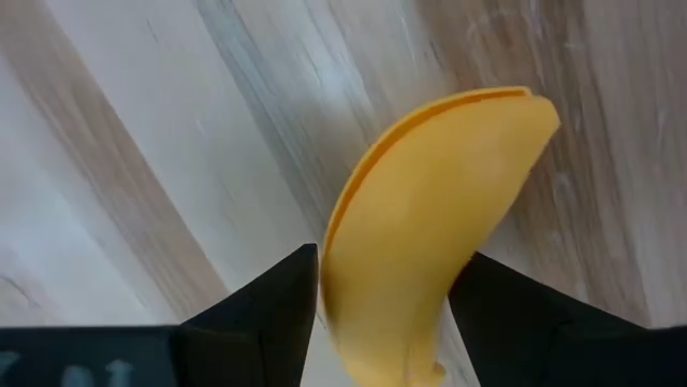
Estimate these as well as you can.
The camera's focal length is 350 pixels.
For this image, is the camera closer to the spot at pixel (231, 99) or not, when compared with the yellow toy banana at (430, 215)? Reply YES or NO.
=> NO
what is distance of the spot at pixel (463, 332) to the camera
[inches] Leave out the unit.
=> 4
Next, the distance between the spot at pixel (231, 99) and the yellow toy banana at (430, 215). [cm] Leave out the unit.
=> 7
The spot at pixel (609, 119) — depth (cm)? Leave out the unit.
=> 9
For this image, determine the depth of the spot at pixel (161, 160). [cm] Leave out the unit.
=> 12
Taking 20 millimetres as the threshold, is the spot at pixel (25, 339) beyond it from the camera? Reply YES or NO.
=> YES
